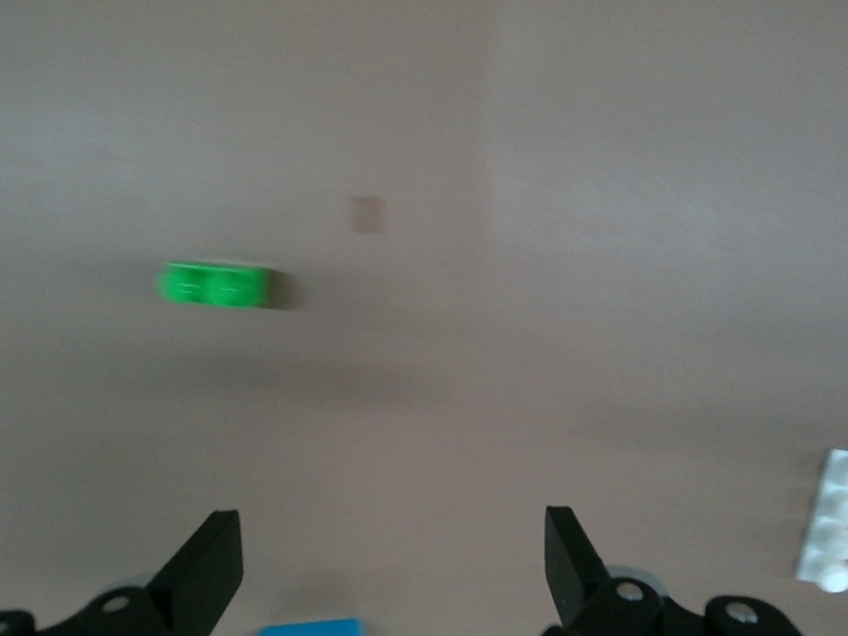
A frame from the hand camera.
Input: Is the green brick near [215, 284] less than 7.8 inches from where the fingers end? True or false?
Output: False
